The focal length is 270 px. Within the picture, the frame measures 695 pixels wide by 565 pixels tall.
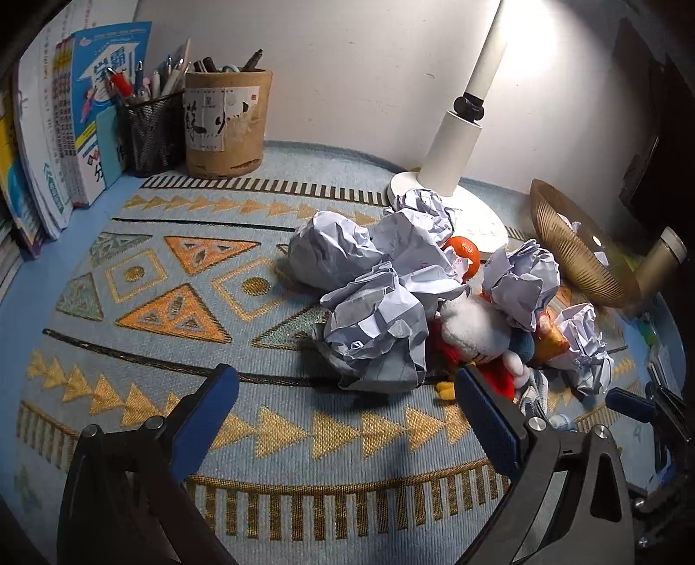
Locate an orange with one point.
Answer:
(465, 253)

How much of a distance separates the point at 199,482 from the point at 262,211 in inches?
8.53

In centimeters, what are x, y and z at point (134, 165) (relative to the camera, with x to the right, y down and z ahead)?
(-26.9, -15.9, 23.3)

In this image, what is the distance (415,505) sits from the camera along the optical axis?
0.10 m

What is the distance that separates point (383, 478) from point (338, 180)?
0.29 metres

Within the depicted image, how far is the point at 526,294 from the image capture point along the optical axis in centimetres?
12.4

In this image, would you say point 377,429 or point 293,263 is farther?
point 293,263

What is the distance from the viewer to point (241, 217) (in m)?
0.22

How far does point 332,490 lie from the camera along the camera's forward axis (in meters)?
0.10

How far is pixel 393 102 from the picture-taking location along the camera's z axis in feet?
0.91

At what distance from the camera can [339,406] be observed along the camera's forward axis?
136mm

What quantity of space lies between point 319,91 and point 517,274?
0.30 m

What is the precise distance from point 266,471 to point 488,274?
0.17m

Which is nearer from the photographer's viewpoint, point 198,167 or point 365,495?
point 365,495

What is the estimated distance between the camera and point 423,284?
0.487ft

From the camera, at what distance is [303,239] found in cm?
15.3

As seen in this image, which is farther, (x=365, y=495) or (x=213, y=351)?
(x=213, y=351)

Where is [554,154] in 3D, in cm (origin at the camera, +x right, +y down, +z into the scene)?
(36.4, -23.4, 31.0)
